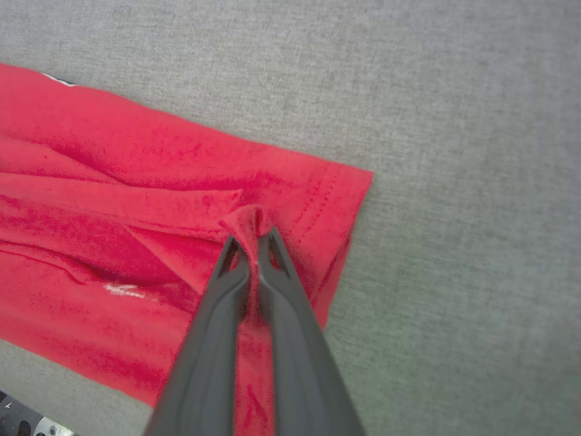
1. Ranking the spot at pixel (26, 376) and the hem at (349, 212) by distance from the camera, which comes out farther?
The spot at pixel (26, 376)
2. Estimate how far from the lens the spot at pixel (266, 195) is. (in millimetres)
Approximately 130mm
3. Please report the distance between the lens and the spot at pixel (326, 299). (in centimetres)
Approximately 12cm
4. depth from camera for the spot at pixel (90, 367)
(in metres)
Approximately 0.14m
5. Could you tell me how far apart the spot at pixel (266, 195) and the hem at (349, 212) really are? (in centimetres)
Approximately 4cm
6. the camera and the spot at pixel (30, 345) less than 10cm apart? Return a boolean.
False
